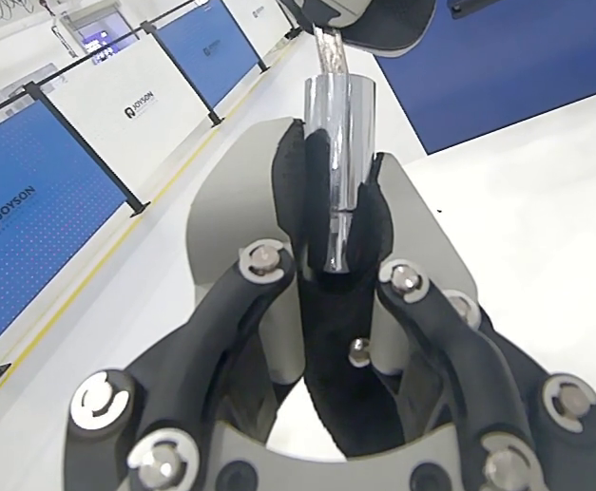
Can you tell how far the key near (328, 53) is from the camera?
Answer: approximately 12 centimeters
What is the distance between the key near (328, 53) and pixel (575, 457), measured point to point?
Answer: approximately 10 centimeters
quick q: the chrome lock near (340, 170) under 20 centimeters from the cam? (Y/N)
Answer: Y
